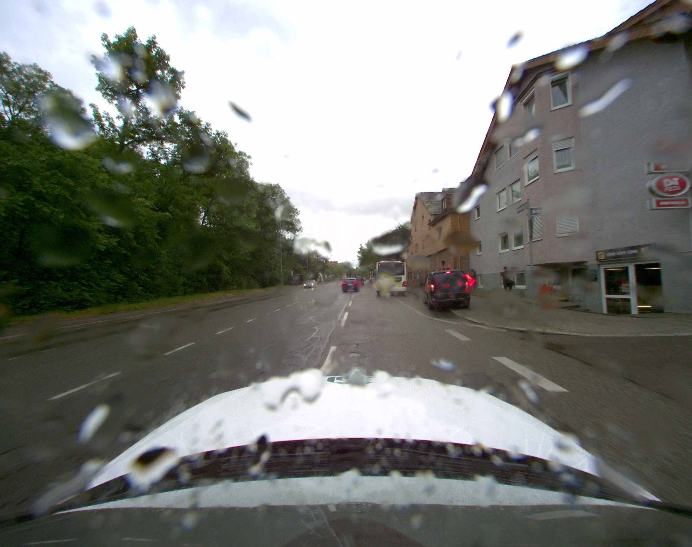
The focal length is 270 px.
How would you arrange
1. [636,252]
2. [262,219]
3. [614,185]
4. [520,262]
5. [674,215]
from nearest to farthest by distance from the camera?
[674,215] → [636,252] → [614,185] → [520,262] → [262,219]

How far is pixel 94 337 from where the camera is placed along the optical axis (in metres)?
7.94

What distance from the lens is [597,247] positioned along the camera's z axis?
10731mm

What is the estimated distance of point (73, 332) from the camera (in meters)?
9.20

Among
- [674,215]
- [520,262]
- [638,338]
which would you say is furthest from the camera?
[520,262]

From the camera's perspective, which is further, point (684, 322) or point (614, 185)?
point (614, 185)

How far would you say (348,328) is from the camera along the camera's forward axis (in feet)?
26.4

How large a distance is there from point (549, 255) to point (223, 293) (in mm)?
25164

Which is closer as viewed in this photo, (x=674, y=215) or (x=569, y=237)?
(x=674, y=215)

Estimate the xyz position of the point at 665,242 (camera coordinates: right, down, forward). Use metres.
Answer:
(9.87, -0.95, 8.37)

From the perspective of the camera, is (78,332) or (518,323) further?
(78,332)

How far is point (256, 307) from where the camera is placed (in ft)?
47.5

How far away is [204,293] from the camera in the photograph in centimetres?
2651

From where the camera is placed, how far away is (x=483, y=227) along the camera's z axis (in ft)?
66.2

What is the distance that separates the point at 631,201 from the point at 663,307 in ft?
11.9

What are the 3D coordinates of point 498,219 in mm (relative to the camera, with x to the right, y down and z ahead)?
(10194, -3587, 18058)

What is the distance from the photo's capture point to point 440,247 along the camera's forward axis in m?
25.5

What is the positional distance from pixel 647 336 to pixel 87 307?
2205cm

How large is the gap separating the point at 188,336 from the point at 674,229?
570 inches

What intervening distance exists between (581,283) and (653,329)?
5.87 meters

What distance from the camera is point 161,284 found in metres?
20.4

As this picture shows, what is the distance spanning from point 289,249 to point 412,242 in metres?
34.9

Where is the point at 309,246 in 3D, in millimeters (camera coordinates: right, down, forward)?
(-9797, -7242, 73885)
